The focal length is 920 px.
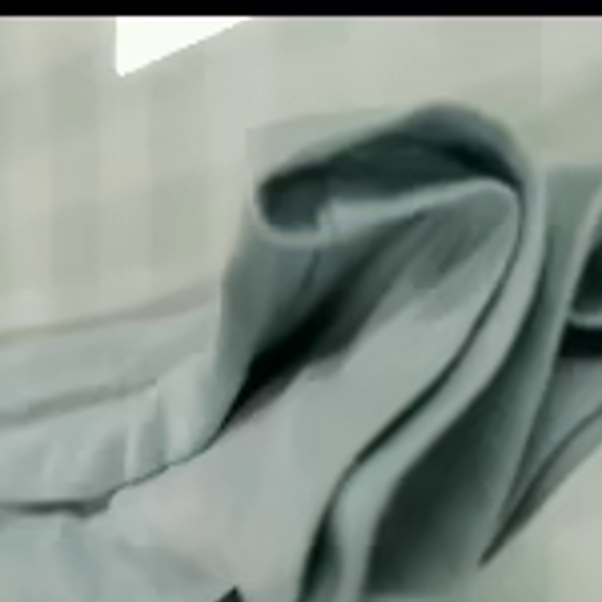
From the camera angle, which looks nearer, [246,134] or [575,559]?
[575,559]

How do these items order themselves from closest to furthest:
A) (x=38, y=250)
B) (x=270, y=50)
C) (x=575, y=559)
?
(x=575, y=559), (x=270, y=50), (x=38, y=250)

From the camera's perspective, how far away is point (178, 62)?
0.42m

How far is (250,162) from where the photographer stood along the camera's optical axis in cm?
38.2

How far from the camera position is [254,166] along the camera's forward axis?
1.248ft

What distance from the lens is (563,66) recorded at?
29.3 cm

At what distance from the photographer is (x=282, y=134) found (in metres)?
0.37

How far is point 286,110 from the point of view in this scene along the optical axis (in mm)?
371

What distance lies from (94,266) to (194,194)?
2.93 inches

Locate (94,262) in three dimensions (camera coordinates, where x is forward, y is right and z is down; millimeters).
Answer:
(446, -99, -18)

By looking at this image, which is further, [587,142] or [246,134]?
[246,134]

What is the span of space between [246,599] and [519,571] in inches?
5.81

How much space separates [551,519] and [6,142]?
36.0cm

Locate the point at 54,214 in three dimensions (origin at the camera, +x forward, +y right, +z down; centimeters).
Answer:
(47.1, -12.5, -4.3)

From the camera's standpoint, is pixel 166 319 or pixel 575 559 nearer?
pixel 575 559

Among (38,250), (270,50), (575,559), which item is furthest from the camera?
(38,250)

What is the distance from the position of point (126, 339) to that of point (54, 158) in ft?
0.38

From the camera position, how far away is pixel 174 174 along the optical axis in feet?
1.35

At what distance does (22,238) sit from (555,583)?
0.33 m

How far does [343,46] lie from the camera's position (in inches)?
13.89

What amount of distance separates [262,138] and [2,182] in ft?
0.64

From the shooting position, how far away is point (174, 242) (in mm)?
408

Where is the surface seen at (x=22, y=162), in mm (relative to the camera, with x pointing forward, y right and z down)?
(494, -147, -72)
